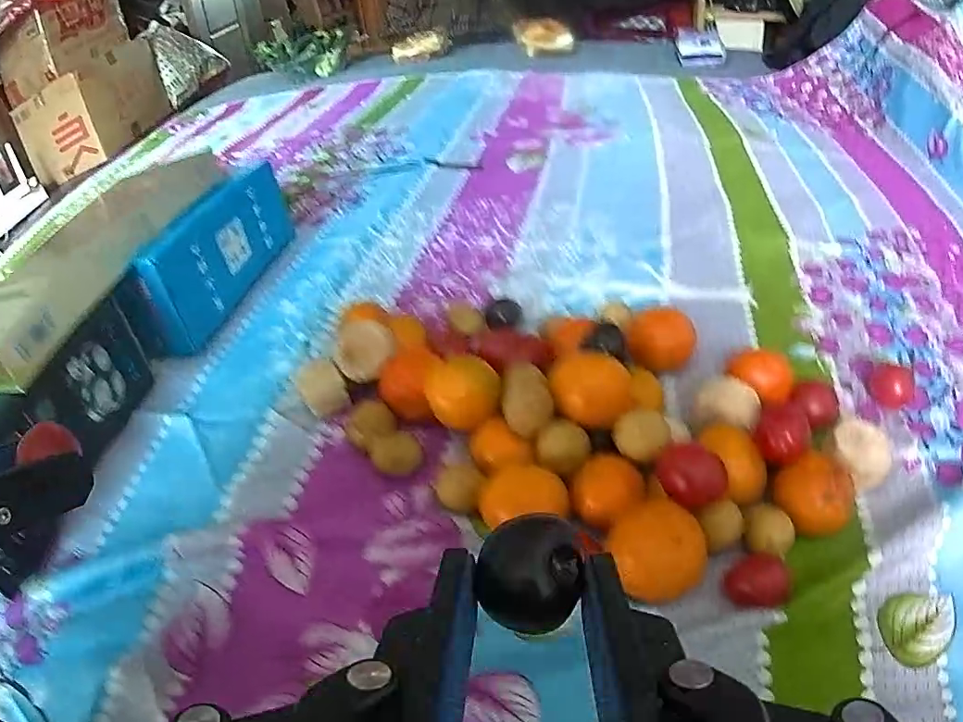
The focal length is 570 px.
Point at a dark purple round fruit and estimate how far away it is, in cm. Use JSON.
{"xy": [527, 583], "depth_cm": 10.9}
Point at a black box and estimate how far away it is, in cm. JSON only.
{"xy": [98, 373], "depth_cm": 28.5}
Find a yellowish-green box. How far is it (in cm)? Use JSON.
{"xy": [66, 280], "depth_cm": 24.5}
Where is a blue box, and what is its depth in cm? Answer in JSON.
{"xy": [210, 267], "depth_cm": 36.3}
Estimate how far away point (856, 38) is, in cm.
64.1
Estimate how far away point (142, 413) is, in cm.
31.8
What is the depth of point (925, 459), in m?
0.262
